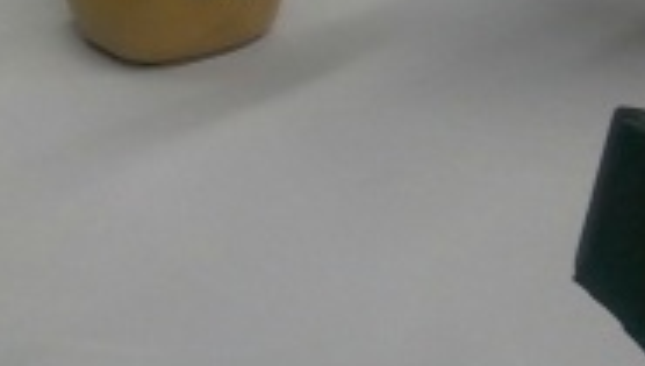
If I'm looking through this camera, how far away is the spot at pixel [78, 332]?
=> Close to 22.6 centimeters.
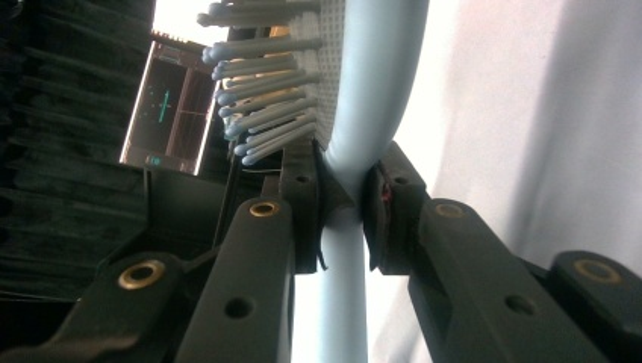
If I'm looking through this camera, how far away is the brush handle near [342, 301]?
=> Close to 10.2 centimeters.
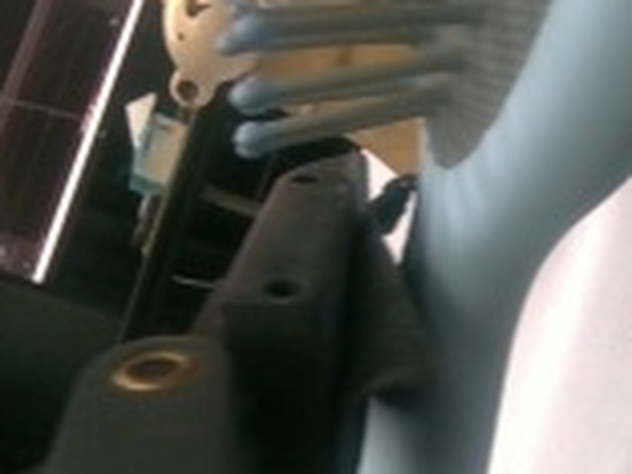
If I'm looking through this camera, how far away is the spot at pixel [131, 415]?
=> Close to 7.7 centimeters.
